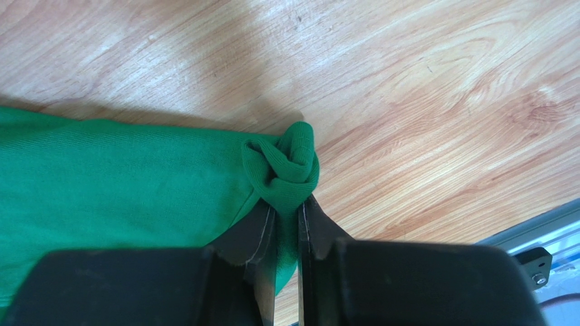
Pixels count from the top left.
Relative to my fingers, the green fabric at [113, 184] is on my left.
